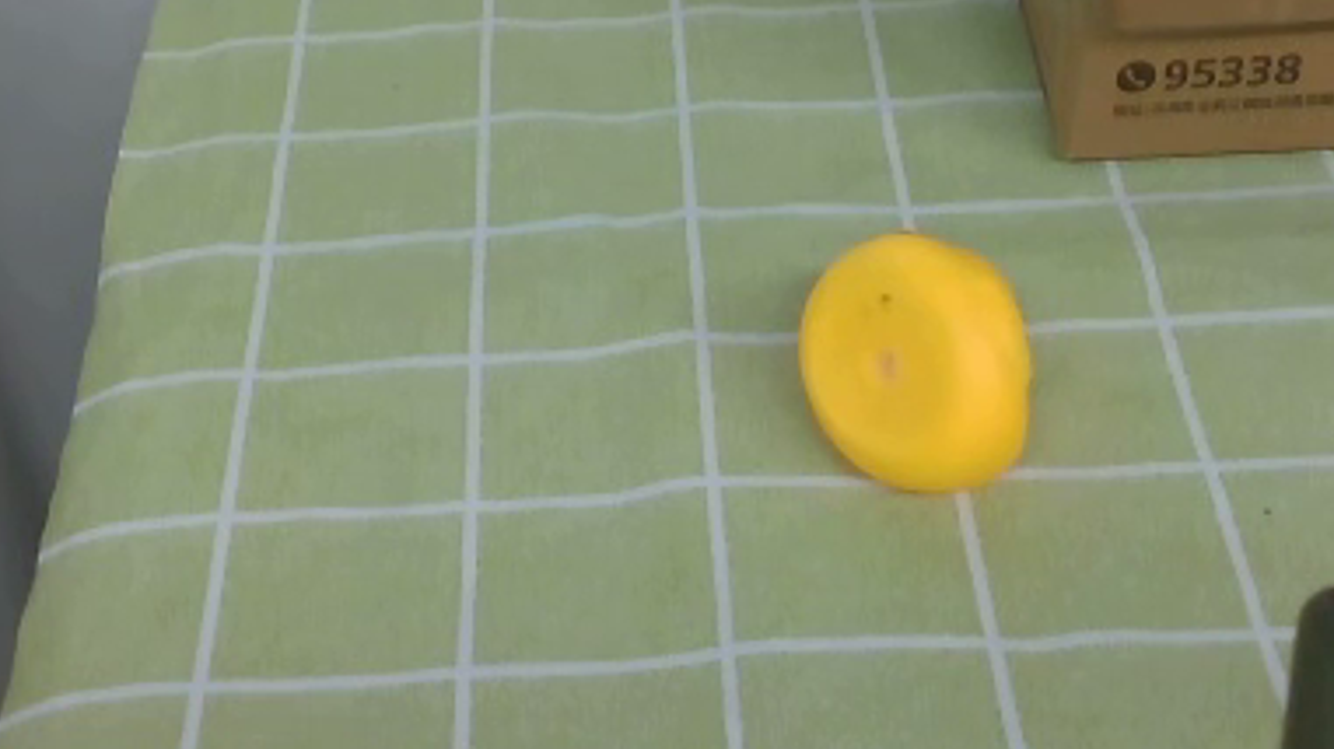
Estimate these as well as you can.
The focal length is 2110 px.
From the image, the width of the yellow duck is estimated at 4.2cm.
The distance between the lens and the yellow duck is 36.8cm.
